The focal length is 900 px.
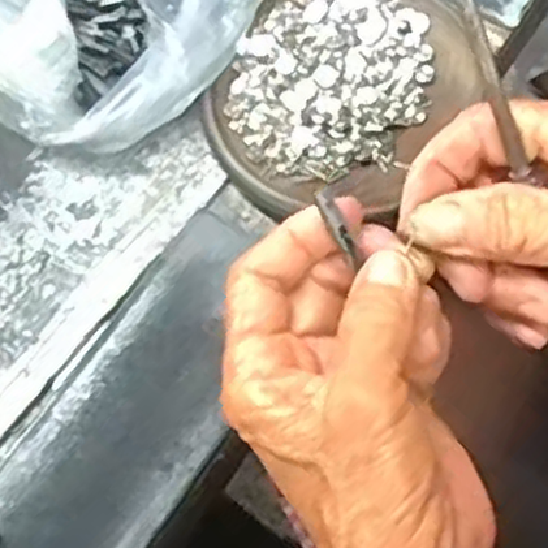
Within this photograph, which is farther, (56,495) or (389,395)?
(56,495)

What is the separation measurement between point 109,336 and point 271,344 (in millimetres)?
80

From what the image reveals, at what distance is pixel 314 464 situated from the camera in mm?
250

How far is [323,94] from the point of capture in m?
0.356

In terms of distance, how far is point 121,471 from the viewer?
0.306 meters

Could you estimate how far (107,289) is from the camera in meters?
0.340

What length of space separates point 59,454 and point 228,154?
128 millimetres

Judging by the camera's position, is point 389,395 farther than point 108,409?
No

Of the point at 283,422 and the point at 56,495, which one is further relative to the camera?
the point at 56,495

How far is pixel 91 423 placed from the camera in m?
0.313

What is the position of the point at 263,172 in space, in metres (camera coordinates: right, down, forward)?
(-0.004, -0.039, 0.347)

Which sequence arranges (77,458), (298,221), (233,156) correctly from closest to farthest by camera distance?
1. (298,221)
2. (77,458)
3. (233,156)

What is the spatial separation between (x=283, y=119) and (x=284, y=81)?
0.017 m

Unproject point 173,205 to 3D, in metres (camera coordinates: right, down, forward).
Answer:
(-0.040, -0.027, 0.355)

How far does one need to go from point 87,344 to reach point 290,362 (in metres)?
0.094

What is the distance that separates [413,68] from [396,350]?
0.502 feet

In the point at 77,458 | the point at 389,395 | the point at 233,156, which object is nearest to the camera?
the point at 389,395

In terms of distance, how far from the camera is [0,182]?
1.192 ft

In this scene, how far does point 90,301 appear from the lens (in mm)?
339

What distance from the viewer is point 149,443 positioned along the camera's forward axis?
12.20 inches

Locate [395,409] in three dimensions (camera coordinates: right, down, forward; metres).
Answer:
(0.032, 0.036, 0.239)

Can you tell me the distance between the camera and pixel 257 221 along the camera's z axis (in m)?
0.356

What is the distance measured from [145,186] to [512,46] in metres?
0.165
